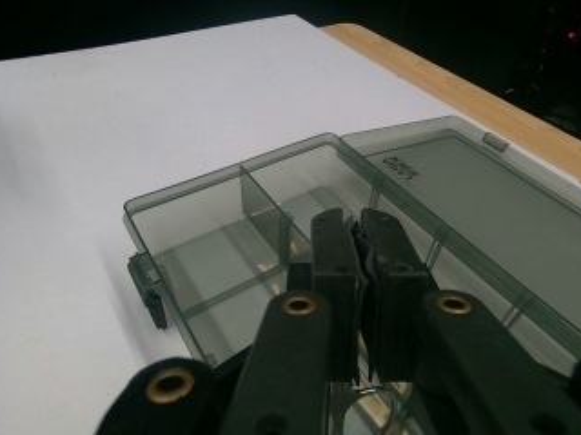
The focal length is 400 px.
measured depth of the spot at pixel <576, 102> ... 165cm.
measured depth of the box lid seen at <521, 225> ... 24cm.
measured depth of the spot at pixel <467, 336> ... 6cm.
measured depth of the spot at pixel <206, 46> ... 43cm.
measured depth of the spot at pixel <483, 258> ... 18cm.
